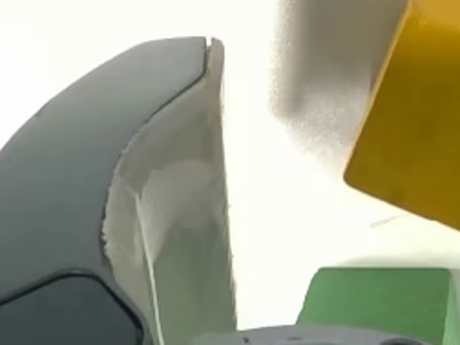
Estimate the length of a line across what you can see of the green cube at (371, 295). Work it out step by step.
Actual size ≈ 4.2 cm
Opposite edges: (309, 285), (455, 310)
Size in the image = √((455 - 309)² + (310 - 285)²) = 148 px
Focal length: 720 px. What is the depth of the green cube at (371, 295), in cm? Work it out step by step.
Depth = focal length × actual size / size in the image = 720 × 4.2 / 148 = 20.4 cm
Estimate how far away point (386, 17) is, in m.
0.170
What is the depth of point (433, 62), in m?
0.131
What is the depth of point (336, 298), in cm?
20.2
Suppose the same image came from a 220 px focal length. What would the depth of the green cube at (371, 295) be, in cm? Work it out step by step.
Depth = focal length × actual size / size in the image = 220 × 4.2 / 148 = 6.2 cm
